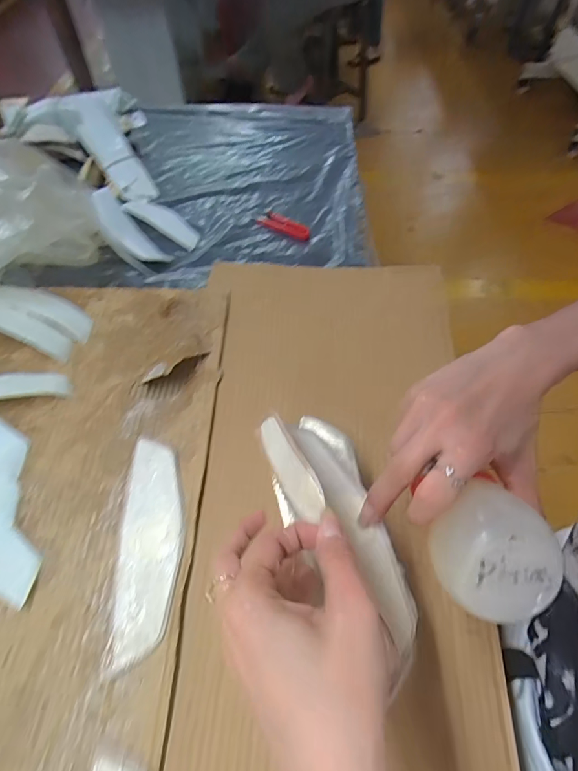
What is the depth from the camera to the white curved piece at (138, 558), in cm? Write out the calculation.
Opposite edges: (156, 441), (126, 669)
Physical size across the view ≈ 18.5 cm
Size in the image = √((156 - 126)² + (669 - 441)²) = 230 px
Focal length ≈ 410 px
Depth = focal length · physical size / size in the image = 410 · 18.5 / 230 = 33.0 cm
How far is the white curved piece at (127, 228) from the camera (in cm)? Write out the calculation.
Opposite edges: (96, 190), (161, 262)
Physical size across the view ≈ 12.9 cm
Size in the image = √((161 - 96)² + (262 - 190)²) = 97 px
Depth = focal length · physical size / size in the image = 410 · 12.9 / 97 = 54.5 cm
